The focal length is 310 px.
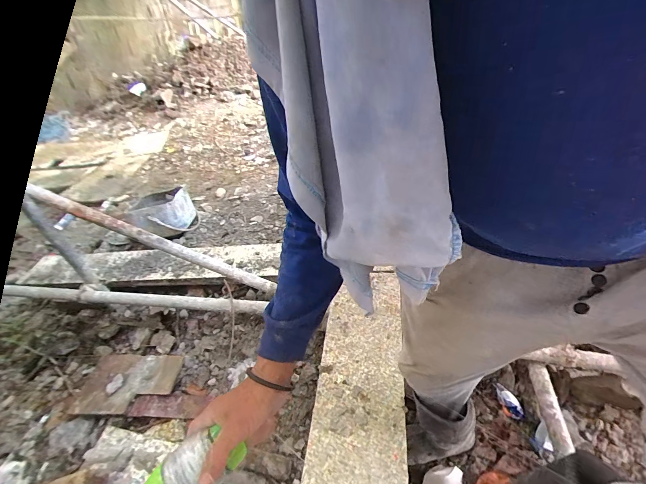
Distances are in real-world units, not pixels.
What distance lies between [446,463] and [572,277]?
0.833 meters

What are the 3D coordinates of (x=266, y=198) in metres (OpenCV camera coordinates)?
(-0.354, -0.273, 1.933)

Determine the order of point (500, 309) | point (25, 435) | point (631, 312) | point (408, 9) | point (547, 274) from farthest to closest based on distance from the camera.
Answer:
1. point (25, 435)
2. point (500, 309)
3. point (547, 274)
4. point (631, 312)
5. point (408, 9)

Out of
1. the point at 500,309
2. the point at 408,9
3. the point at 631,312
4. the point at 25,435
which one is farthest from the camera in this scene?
the point at 25,435

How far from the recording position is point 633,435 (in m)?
0.966

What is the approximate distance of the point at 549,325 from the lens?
15.59 inches

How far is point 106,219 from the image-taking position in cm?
114.4

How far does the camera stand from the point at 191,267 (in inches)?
56.09

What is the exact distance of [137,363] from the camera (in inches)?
48.09

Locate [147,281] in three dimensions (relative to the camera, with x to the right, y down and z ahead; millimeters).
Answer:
(-817, 185, 1420)

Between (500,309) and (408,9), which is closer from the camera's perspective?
(408,9)

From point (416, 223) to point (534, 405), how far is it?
3.830 ft

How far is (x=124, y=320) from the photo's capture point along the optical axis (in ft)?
4.700

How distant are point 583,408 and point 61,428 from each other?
1.852 meters

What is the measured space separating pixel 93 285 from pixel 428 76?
1.650 meters

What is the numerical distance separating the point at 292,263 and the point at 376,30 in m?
0.299

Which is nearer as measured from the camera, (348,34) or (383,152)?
(348,34)

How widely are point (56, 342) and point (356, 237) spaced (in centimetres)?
178.0

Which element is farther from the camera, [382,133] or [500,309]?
[500,309]

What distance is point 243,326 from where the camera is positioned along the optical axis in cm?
122.2

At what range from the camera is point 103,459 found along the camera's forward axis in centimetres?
100.3

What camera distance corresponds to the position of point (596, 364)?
3.081ft

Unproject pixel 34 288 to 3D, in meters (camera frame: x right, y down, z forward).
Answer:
(-1.247, 0.204, 1.322)
